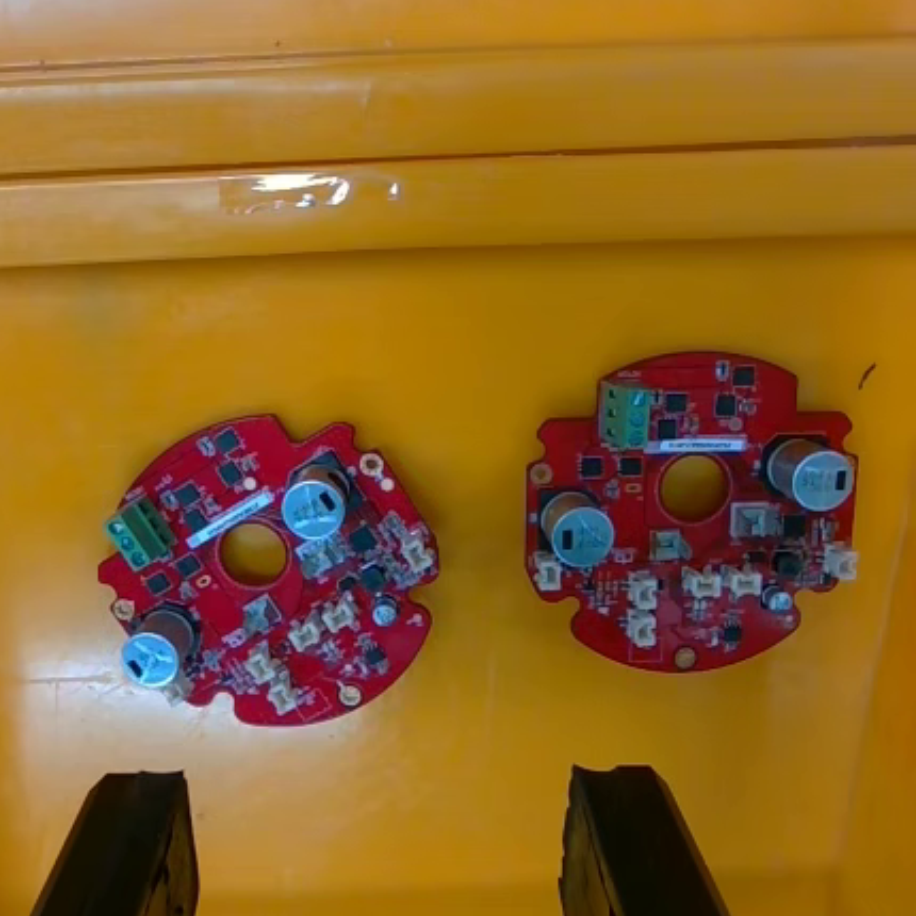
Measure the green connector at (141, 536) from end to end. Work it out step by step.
Real size ≈ 1.6 cm
Edge pixels: (124, 507), (156, 560)
Apparent size = √((156 − 124)² + (560 − 507)²) = 62 px
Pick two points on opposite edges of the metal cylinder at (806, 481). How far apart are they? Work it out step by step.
Real size ≈ 1.6 cm
Edge pixels: (798, 504), (821, 446)
Apparent size = √((821 − 798)² + (504 − 446)²) = 62 px
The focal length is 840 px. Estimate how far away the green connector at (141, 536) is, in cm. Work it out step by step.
Distance from the camera = focal length × real size / apparent size = 840 × 1.6 / 62 = 21.7 cm
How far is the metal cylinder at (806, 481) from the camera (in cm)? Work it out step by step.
Distance from the camera = focal length × real size / apparent size = 840 × 1.6 / 62 = 21.7 cm
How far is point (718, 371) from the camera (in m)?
0.221
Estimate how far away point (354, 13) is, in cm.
19.4
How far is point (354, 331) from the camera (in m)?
0.219
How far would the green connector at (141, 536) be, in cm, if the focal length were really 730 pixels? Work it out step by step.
Distance from the camera = focal length × real size / apparent size = 730 × 1.6 / 62 = 18.8 cm
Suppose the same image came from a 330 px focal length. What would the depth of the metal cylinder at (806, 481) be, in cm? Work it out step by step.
Distance from the camera = focal length × real size / apparent size = 330 × 1.6 / 62 = 8.5 cm
